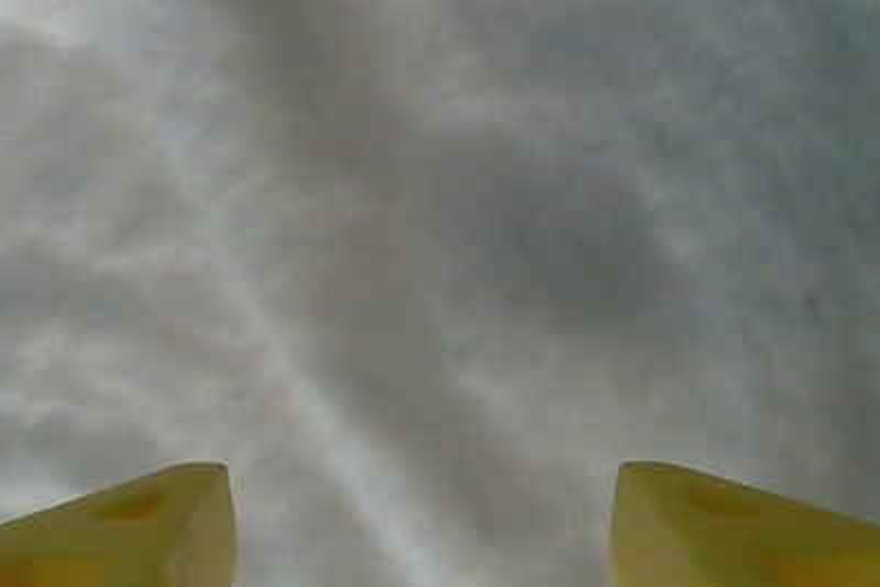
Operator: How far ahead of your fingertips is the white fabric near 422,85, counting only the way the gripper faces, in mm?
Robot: 56
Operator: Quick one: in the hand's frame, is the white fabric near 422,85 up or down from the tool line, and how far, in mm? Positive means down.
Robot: -27
